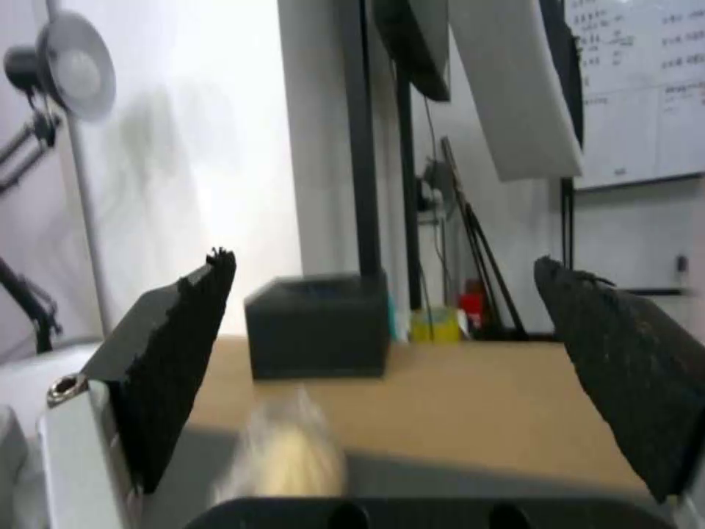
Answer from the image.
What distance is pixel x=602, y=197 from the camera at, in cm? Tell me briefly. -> In this image, the depth of pixel x=602, y=197 is roughly 228.4 cm.
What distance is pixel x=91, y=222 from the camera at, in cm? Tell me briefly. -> In this image, the depth of pixel x=91, y=222 is roughly 82.6 cm.
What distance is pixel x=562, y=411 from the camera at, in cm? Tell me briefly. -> In this image, the depth of pixel x=562, y=411 is roughly 40.0 cm.
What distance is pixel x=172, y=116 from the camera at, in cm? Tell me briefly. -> In this image, the depth of pixel x=172, y=116 is roughly 71.7 cm.
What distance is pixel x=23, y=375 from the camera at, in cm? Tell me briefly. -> In this image, the depth of pixel x=23, y=375 is roughly 41.2 cm.
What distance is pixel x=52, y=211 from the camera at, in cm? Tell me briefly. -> In this image, the depth of pixel x=52, y=211 is roughly 79.7 cm.
